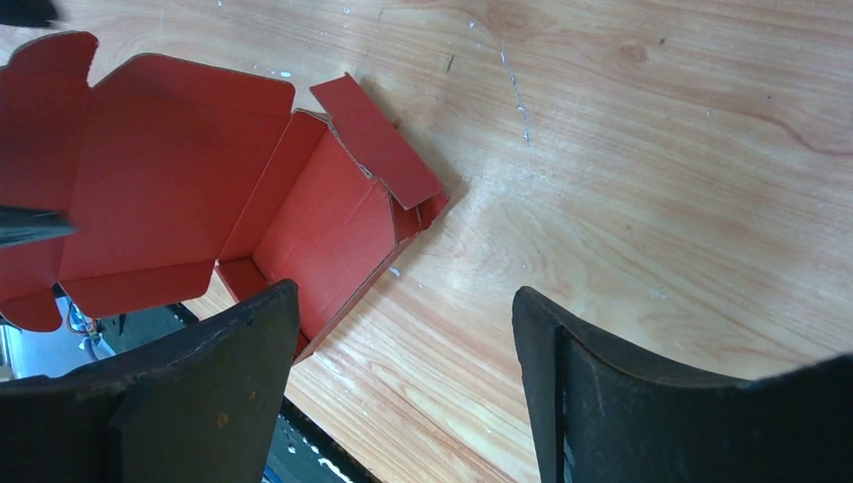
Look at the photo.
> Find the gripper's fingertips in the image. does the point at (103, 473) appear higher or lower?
lower
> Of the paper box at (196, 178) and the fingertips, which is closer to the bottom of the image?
the fingertips
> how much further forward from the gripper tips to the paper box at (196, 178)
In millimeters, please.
70 mm
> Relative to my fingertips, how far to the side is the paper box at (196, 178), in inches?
4.0 in to the left
